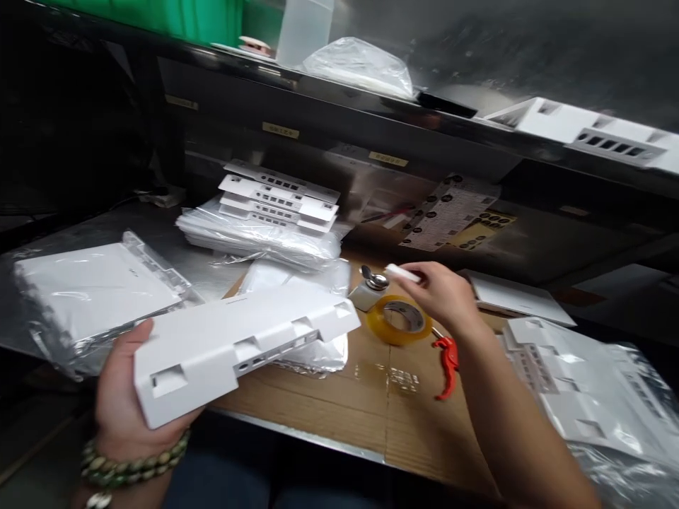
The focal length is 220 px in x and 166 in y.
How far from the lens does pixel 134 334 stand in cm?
18.4

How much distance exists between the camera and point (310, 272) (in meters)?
0.474

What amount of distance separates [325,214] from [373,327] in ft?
0.959

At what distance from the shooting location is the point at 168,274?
1.188 feet

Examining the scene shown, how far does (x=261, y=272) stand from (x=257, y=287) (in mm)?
49

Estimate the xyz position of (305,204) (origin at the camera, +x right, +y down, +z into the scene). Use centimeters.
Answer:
(-6.5, -12.5, 41.5)

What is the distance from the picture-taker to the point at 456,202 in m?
0.462

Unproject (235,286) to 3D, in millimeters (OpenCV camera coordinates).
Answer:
(-207, 84, 417)

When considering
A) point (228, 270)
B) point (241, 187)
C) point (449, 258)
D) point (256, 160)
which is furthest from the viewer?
point (449, 258)

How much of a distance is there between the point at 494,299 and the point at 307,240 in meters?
0.466

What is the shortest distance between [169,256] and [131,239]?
7.9 cm

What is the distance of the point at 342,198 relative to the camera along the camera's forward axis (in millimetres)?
621

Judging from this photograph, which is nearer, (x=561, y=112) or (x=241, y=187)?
(x=561, y=112)

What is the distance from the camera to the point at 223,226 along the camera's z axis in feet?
1.328

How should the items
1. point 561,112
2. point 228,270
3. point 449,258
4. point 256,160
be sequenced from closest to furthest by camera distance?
1. point 561,112
2. point 228,270
3. point 256,160
4. point 449,258

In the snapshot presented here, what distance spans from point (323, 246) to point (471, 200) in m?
0.307

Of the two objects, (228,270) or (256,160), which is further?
(256,160)

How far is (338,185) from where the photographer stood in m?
0.581

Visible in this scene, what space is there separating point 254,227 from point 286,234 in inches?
2.54

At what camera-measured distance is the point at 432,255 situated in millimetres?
629

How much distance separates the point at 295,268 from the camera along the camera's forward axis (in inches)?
18.17

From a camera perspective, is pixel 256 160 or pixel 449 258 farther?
pixel 449 258

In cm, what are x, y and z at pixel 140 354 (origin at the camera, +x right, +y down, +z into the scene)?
(-17.6, 11.7, 17.5)
